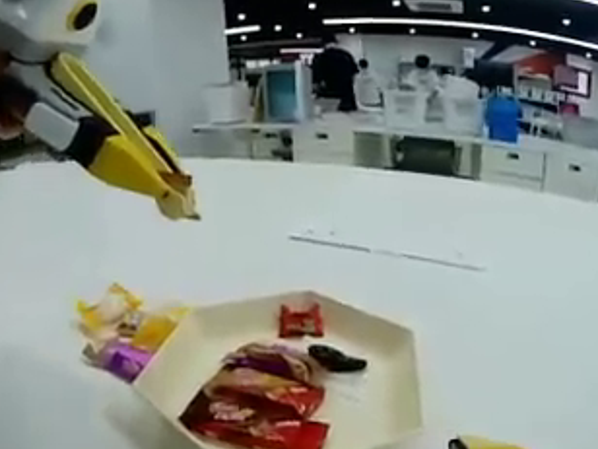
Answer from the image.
In this photo, does point column 162, row 103 lie less than 1500 mm from the point the shot was taken from? Return a boolean.
Answer: False
quick q: point column 43, row 109 farther from cam than point column 148, row 6? Return a boolean.
Answer: False
Which one is less deep in the scene, point column 134, row 241 or point column 358, row 432?
Answer: Point column 358, row 432.
Which of the two, point column 113, row 442 or point column 501, row 175, is further from the camera?
Answer: Point column 501, row 175.
